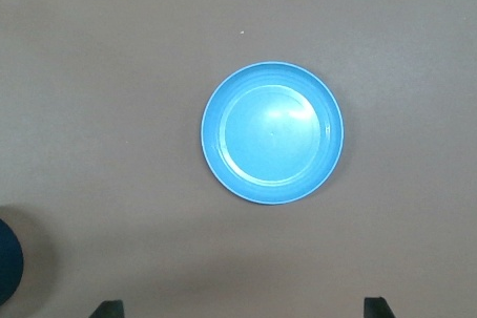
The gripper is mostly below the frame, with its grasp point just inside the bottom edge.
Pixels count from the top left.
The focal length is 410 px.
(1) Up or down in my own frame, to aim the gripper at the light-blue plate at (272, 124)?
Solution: It's up.
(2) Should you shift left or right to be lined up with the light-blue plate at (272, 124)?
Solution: That's right.
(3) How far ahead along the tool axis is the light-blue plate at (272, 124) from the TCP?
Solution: Approx. 42.5 centimetres.
